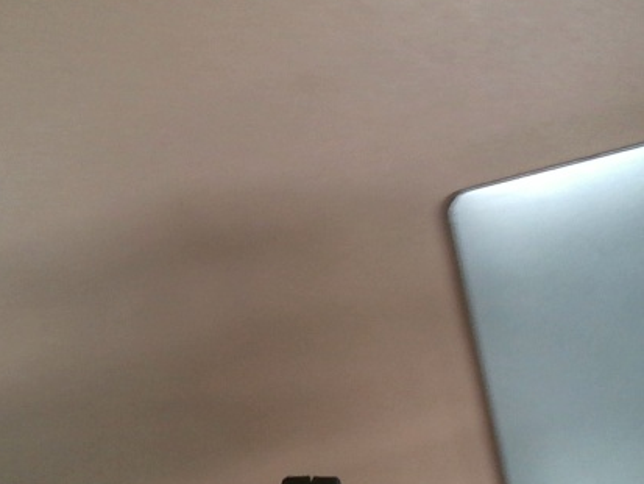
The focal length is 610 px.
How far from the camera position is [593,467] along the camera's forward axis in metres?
0.305

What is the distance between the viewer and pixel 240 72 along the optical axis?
27.3 cm

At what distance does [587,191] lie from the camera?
278mm

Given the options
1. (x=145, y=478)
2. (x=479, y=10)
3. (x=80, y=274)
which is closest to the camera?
(x=479, y=10)

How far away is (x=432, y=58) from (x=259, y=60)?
3.01 inches

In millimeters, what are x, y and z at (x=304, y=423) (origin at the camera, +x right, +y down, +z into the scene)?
(-9, 93, 306)

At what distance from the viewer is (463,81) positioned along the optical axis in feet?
0.896

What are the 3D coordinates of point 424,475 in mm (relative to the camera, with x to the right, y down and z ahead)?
(55, 124, 311)

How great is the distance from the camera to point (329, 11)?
268 mm

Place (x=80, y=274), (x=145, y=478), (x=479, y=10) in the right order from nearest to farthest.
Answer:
(x=479, y=10) → (x=80, y=274) → (x=145, y=478)

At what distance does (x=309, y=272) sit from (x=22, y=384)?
0.507ft

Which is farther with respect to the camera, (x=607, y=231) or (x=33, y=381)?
(x=33, y=381)

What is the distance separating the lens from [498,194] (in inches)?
10.96

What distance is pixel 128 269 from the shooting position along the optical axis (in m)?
0.291

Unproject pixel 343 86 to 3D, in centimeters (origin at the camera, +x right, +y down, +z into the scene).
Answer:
(1.0, -6.9, 27.4)

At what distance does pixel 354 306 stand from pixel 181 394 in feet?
0.321

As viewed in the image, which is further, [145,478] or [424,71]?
[145,478]

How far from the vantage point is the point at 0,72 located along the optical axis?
0.900 ft

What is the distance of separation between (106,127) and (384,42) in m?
0.129

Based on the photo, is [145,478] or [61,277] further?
[145,478]

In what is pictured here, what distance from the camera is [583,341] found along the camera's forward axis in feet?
0.957

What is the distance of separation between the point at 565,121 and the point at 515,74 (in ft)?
0.105

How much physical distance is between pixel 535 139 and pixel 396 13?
0.277ft
